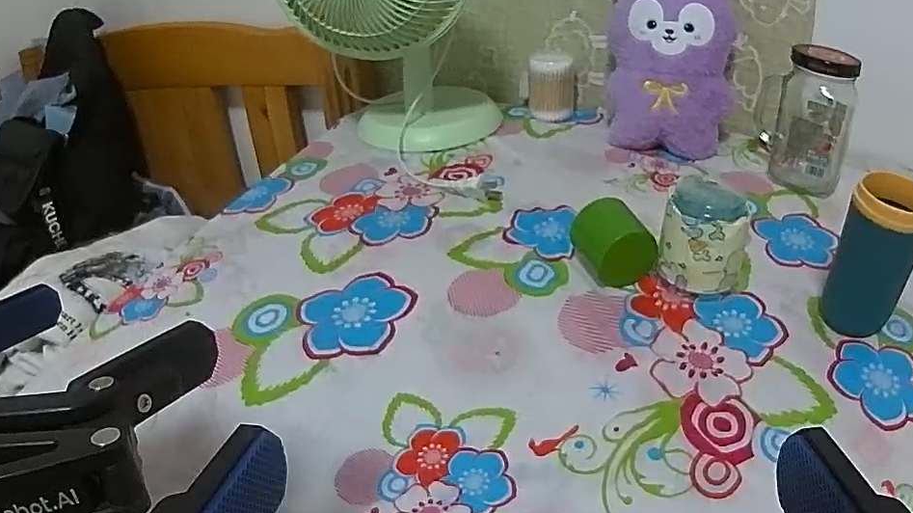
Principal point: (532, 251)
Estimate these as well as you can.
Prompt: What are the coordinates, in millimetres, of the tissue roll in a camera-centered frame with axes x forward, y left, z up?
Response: (390, -117, 17)

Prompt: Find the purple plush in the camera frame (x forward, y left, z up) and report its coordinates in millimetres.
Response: (570, -143, 208)

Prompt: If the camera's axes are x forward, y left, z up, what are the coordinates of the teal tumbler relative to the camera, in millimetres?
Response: (338, -225, 7)

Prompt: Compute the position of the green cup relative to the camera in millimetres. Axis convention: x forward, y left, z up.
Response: (405, -58, 14)

